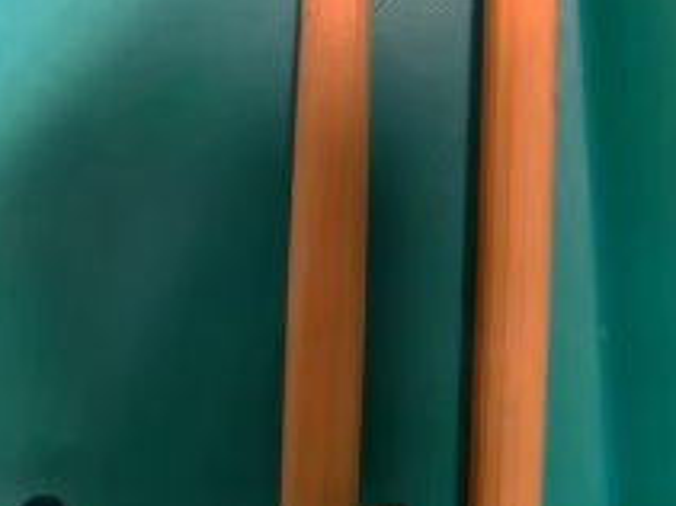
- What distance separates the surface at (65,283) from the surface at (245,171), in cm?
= 2.2
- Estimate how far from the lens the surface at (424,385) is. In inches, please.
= 4.2
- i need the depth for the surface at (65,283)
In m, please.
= 0.106
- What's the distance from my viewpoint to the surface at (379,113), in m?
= 0.104
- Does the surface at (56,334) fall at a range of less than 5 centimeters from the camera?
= Nope.
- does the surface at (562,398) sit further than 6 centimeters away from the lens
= Yep.
